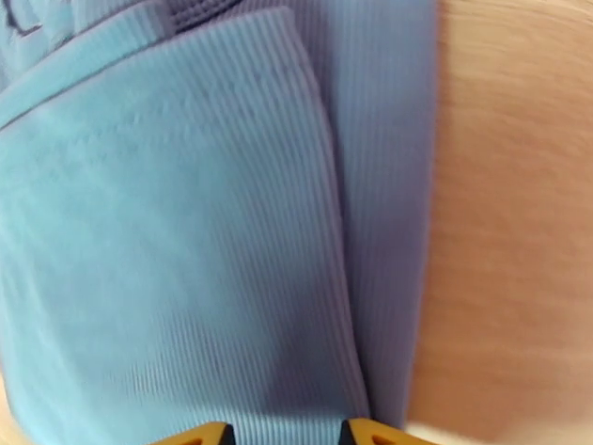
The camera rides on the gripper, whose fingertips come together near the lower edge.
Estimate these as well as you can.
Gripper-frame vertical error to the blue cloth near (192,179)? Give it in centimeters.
5.6 up
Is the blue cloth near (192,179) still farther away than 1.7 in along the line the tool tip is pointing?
No
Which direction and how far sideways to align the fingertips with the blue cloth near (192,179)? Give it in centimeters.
2.3 left
